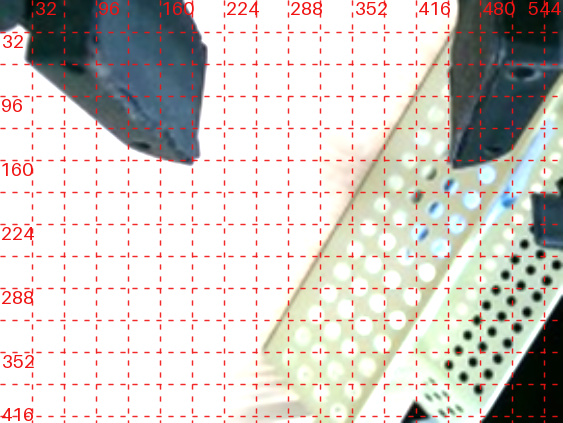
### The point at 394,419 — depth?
57.8 cm or so.

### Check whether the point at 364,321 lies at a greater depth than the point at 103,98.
Yes

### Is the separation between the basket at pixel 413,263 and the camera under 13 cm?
No

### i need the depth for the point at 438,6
Roughly 30.6 cm from the viewpoint.

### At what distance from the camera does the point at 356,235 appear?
33.9 cm, roughly.

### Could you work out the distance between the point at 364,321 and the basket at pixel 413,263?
About 4.5 cm.

